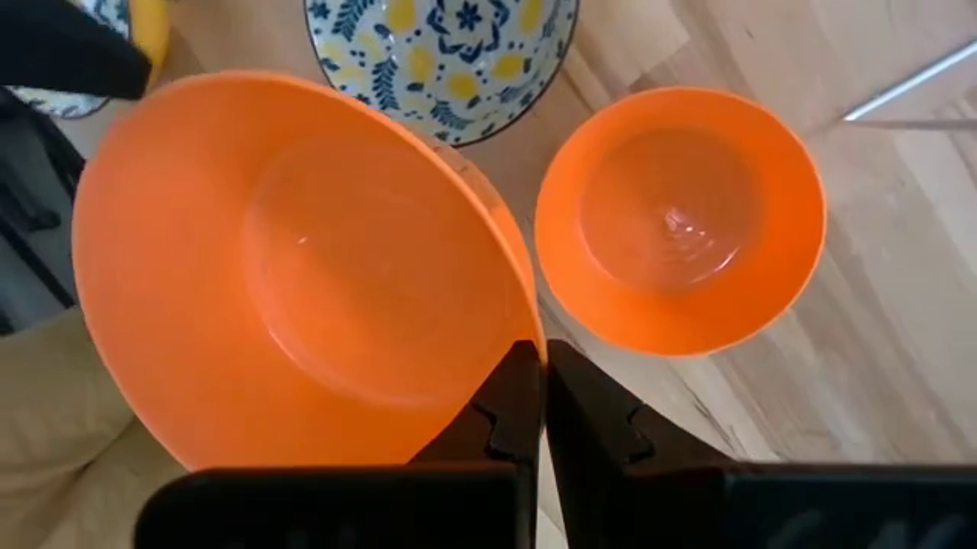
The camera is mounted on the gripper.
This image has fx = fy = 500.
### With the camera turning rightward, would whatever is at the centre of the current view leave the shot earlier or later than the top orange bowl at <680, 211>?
earlier

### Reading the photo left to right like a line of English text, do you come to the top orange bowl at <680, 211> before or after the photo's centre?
after

